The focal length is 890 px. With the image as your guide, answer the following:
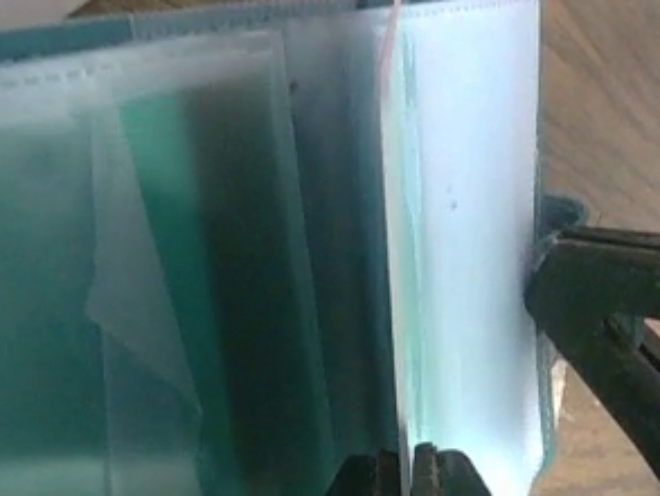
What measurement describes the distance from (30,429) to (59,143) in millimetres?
25

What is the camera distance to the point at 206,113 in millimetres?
93

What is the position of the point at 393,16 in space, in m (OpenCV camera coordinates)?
(0.008, -0.029, 0.110)

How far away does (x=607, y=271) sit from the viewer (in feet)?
0.504

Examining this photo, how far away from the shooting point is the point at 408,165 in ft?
0.385

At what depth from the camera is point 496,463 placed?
155mm

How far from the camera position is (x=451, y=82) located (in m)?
0.131

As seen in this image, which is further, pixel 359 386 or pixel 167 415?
pixel 359 386

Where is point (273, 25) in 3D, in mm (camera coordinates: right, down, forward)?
(-6, -26, 102)

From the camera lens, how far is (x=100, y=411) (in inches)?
3.39

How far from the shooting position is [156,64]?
87 millimetres

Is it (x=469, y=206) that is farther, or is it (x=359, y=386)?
(x=469, y=206)

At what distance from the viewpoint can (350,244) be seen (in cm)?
11.2

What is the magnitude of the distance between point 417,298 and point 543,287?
0.150 ft

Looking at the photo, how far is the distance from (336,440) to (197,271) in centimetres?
3.7

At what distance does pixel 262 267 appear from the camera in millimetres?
104

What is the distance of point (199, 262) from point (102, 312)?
0.044 ft

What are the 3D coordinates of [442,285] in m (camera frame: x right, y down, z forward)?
(0.017, 0.006, 0.133)

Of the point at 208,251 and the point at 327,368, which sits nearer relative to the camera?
the point at 208,251

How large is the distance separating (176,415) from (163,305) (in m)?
0.012

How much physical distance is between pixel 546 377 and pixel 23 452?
0.376ft

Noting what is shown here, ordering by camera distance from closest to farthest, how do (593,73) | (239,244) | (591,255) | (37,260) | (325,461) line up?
(37,260) < (239,244) < (325,461) < (591,255) < (593,73)

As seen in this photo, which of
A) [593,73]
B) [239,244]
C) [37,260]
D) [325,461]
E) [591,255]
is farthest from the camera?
[593,73]
